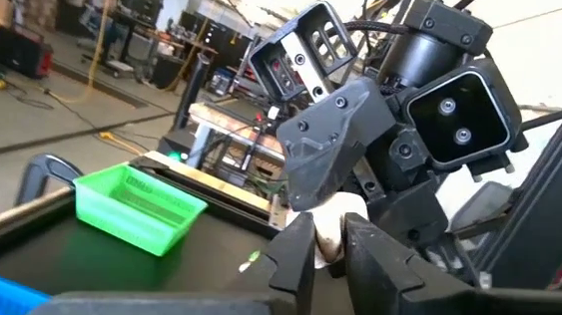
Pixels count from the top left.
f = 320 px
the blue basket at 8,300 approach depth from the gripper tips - 10.6 cm
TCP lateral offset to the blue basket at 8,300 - left by 24.3 cm
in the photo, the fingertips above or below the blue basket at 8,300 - above
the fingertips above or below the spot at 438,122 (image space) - below
